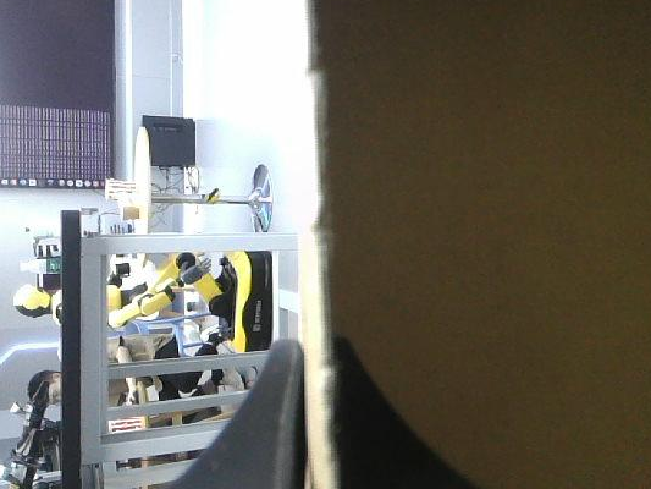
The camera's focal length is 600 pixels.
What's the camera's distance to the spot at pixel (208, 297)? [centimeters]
354.2 centimeters
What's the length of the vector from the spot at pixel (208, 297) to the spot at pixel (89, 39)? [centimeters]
290.8 centimeters
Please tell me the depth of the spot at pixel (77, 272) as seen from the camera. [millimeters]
1559 millimeters
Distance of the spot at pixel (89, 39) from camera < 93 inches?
no
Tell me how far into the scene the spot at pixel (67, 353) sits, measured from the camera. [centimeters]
158.0 centimeters
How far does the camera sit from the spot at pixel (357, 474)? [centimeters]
7.3 centimeters
